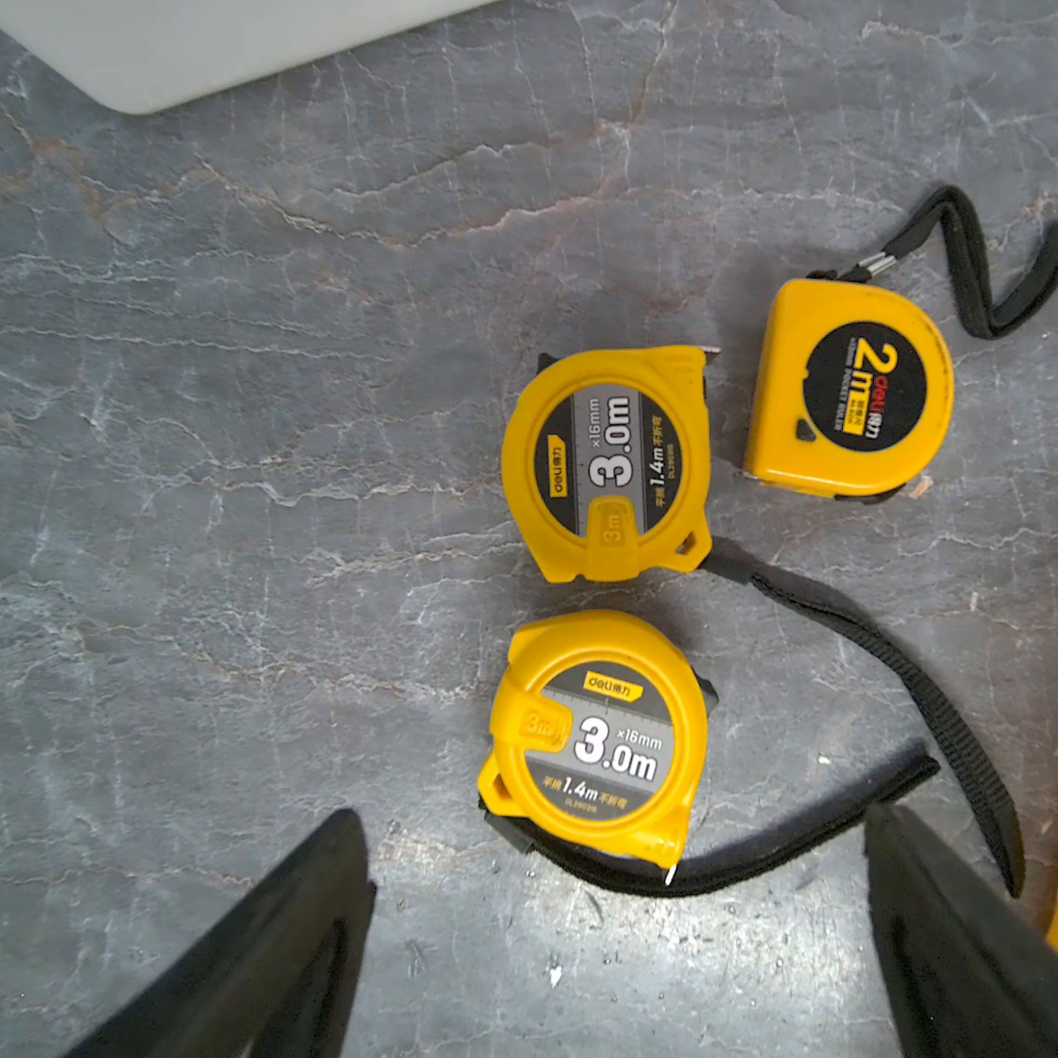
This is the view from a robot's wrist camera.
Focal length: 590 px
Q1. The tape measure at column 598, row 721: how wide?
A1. ~2.3 inches

